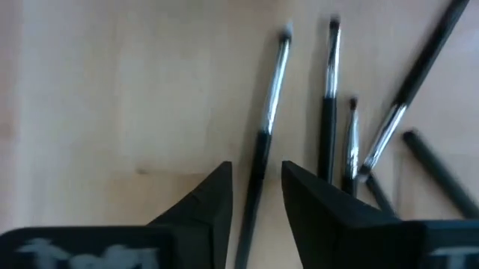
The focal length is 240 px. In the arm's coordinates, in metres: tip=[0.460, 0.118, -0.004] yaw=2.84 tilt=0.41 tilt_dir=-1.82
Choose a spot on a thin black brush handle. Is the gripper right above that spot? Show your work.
Thin black brush handle: pixel (432, 165)
Spot straight below the gripper: (260, 172)
Gap right in the picture ≈ 0.080 m
Gap up in the picture ≈ 0.003 m
Picture right, in the arm's axes = (cos(yaw), sin(yaw)) = (cos(2.84), sin(2.84)) = (-0.955, 0.297)
Picture up, in the arm's axes = (-sin(yaw), cos(yaw)) = (-0.297, -0.955)
Move = gap right · picture right + gap up · picture up = 0.080 · (-0.955, 0.297) + 0.003 · (-0.297, -0.955) = (-0.077, 0.021) m
New position = tip + move = (0.460, 0.118) + (-0.077, 0.021) = (0.383, 0.139) m
Distance to move = √((-0.077)² + 0.021²) = 0.080 m
Lined up (within 0.02 m)? 0.080 ≥ 0.02, so no
